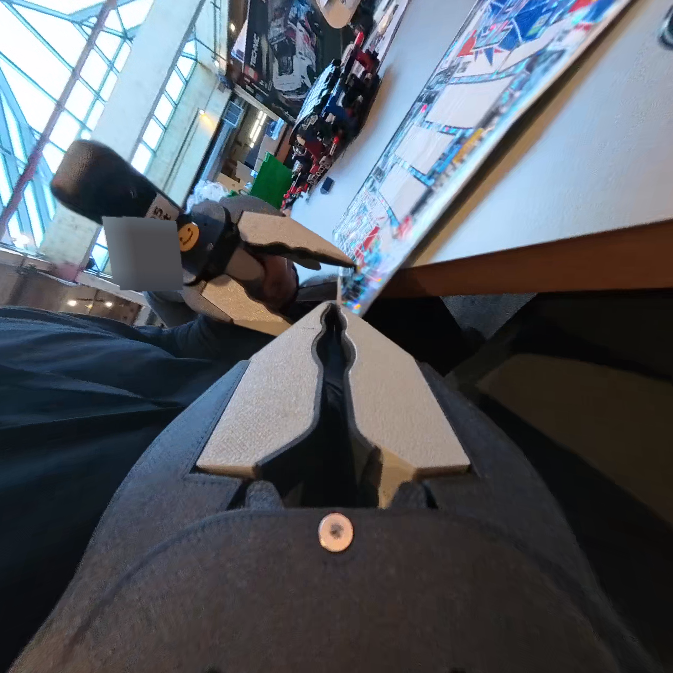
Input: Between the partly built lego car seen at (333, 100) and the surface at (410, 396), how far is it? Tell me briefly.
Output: Somewhere around 37.9 centimeters.
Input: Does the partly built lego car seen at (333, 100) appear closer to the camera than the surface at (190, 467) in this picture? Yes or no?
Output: no
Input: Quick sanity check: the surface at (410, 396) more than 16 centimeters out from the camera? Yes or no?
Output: no
